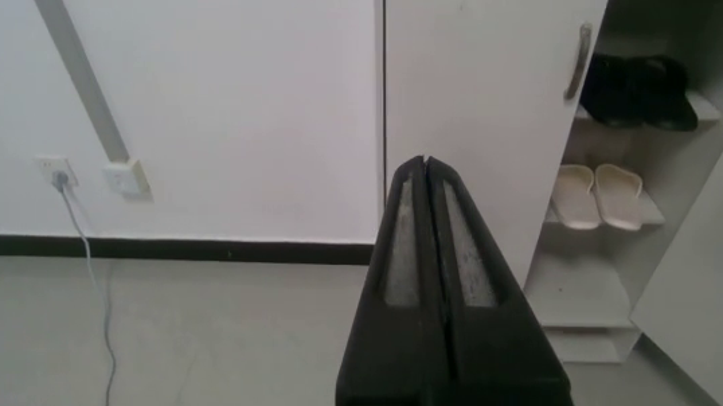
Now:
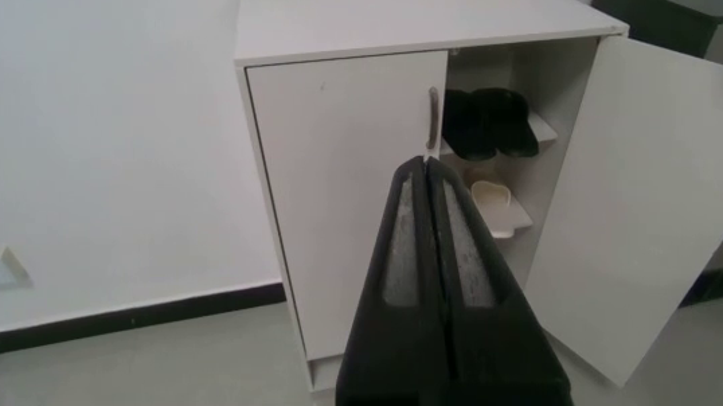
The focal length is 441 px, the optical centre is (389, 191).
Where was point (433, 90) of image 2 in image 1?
[586, 28]
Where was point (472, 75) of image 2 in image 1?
[618, 45]
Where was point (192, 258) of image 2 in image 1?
[293, 202]
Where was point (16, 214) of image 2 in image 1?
[151, 130]
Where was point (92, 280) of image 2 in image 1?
[202, 206]
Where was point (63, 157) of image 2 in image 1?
[198, 80]
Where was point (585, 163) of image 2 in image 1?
out of view
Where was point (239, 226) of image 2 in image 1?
[342, 177]
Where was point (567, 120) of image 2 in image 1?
out of view
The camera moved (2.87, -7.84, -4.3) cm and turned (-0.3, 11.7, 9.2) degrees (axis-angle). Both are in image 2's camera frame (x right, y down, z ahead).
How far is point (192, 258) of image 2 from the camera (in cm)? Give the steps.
Same point in image 1: (293, 202)
Lens distortion: small
Corrected for the turn = (293, 202) rotated by (0.3, -11.7, -9.2) degrees = (196, 224)
Shift in y = 224 − 258 = -34 px
Pixels from centre = 224 − 191 = 33 px
Depth = (focal length × move down − pixels from centre × move ahead) / shift = (441 × (-7.84) − 33 × (-4.3)) / (-34) = (-3457.44 − (-141.9)) / (-34) = -3315.54 / (-34) = 97.5 cm
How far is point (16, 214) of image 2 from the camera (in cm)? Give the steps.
Same point in image 1: (151, 130)
Lens distortion: small
Corrected for the turn = (151, 130) rotated by (0.3, -11.7, -9.2) degrees = (10, 171)
Shift in y = 171 − 214 = -43 px
Pixels from centre = 171 − 191 = -20 px
Depth = (focal length × move down − pixels from centre × move ahead) / shift = (441 × (-7.84) − (-20) × (-4.3)) / (-43) = (-3457.44 − 86) / (-43) = -3543.44 / (-43) = 82.4 cm
